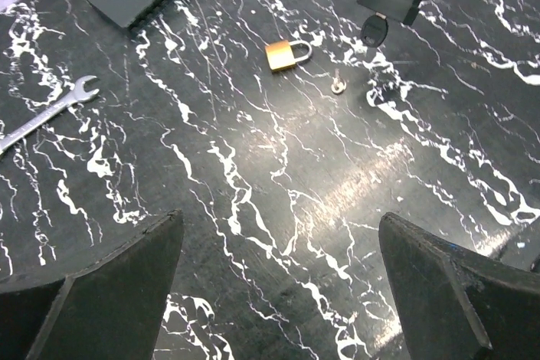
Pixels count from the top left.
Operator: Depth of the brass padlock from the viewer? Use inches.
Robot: Approx. 16.0 in
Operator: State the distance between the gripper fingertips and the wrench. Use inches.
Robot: Approx. 16.5 in
